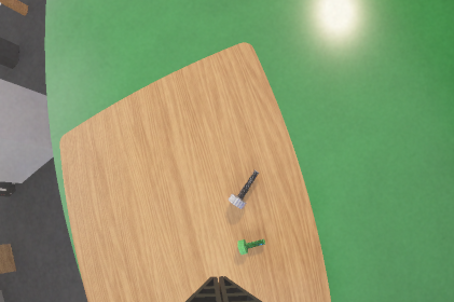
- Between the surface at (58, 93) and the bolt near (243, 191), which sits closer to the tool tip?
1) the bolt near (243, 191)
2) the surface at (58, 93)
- 1
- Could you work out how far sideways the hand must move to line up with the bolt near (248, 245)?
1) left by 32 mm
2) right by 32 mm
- 2
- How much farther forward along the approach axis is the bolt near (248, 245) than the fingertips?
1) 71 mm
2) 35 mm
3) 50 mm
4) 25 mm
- 1
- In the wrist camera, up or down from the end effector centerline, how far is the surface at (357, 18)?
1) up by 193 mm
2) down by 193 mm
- 1
